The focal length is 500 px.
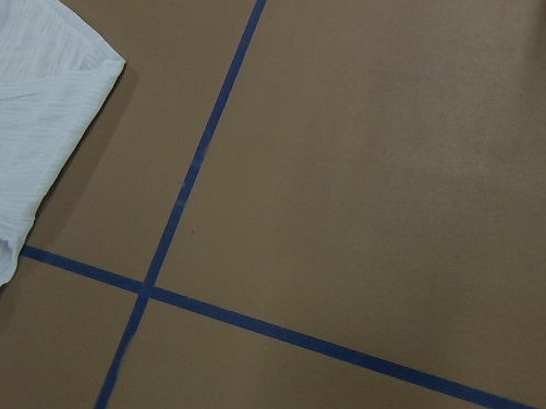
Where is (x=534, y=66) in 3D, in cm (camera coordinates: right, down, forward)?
(22.0, -11.6, 41.3)

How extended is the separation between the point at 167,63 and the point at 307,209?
0.202 m

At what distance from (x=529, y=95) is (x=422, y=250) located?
16.0cm

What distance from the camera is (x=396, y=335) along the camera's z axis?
37.4cm

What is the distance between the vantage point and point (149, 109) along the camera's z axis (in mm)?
474

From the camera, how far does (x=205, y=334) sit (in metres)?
0.403

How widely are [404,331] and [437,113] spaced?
0.182 m

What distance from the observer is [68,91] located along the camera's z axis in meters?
0.496

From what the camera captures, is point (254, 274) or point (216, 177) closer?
point (254, 274)

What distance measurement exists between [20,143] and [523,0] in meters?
0.480

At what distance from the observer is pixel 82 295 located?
0.433 metres

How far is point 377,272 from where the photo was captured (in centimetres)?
39.0

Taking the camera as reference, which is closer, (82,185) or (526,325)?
(526,325)

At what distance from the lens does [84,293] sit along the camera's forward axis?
0.433m

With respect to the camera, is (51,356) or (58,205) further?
(58,205)

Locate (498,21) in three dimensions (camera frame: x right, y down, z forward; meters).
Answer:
(0.198, -0.161, 0.431)

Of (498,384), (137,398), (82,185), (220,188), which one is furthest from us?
(82,185)

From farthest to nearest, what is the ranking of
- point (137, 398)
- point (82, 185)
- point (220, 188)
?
point (82, 185) > point (220, 188) > point (137, 398)

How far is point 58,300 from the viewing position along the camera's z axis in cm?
43.6

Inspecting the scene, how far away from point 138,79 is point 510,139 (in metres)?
0.338

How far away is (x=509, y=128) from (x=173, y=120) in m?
0.291

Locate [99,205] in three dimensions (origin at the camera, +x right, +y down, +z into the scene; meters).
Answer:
(-0.153, 0.000, 0.455)

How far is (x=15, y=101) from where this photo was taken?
507 mm
